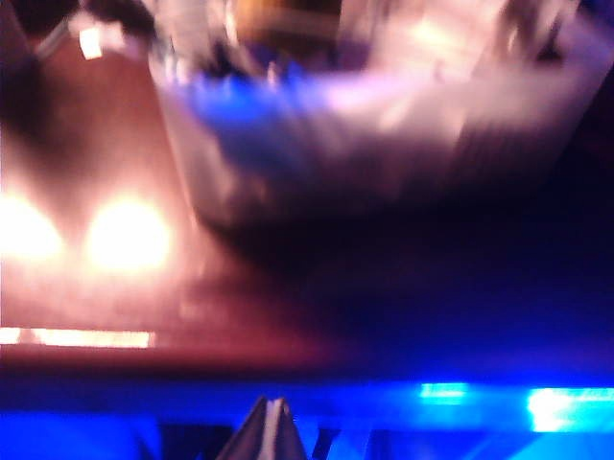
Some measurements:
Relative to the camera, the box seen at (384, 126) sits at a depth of 19.9 cm.
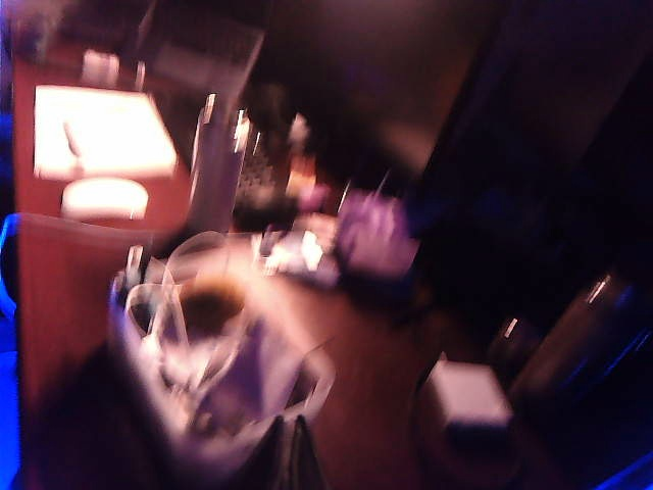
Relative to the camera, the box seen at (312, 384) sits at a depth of 43.7 cm.
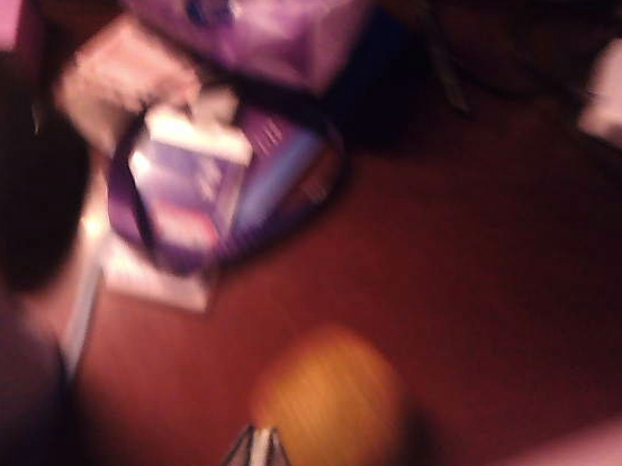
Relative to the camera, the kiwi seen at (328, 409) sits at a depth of 22.2 cm.
